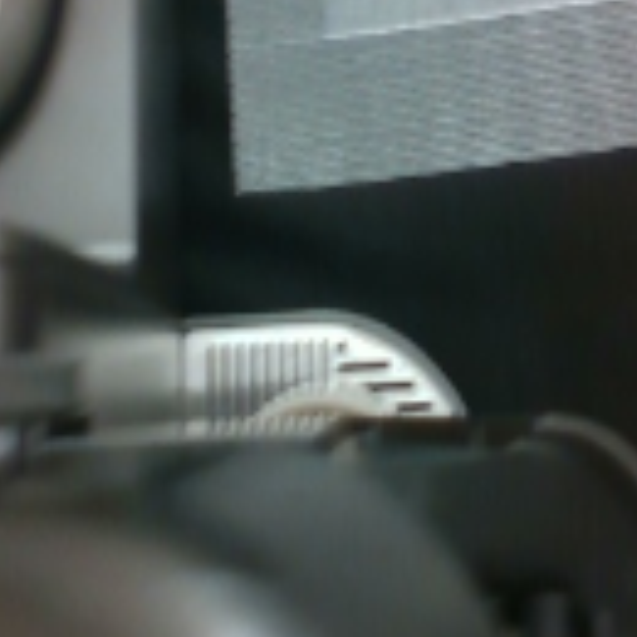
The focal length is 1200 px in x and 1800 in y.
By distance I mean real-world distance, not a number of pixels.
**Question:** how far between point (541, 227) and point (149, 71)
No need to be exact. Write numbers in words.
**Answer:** eighteen centimetres

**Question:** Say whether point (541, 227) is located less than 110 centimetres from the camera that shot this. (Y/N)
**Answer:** Y

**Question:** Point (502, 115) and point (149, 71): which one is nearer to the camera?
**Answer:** point (149, 71)

